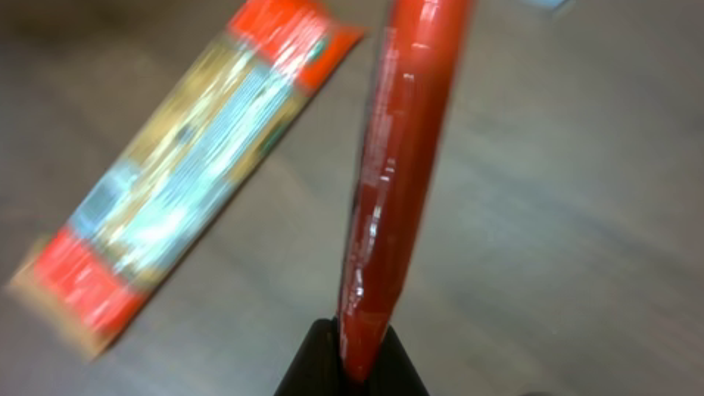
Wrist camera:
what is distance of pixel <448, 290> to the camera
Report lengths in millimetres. 340 millimeters
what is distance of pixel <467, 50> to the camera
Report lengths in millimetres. 350 millimeters
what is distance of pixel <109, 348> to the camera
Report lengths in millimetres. 371 millimeters
